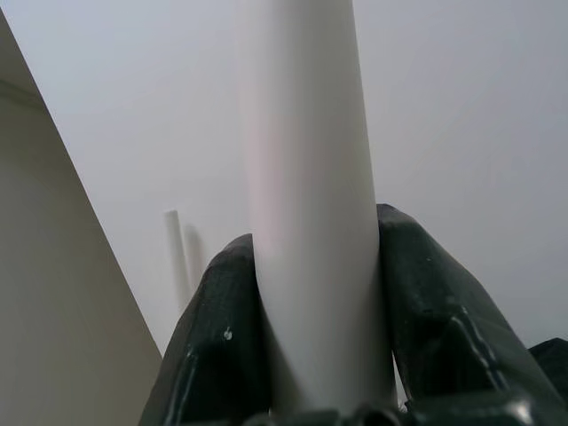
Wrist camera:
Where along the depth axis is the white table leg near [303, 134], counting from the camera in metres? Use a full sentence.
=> The white table leg near [303, 134] appears at a camera distance of 0.067 m.
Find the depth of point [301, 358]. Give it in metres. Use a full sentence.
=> In this image, the depth of point [301, 358] is roughly 0.068 m.
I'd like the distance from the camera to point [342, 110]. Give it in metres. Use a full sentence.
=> From where the picture was taken, point [342, 110] is about 0.070 m away.
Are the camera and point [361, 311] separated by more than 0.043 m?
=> Yes.
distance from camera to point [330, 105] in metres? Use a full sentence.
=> Measured from the camera, point [330, 105] is 0.069 m away.
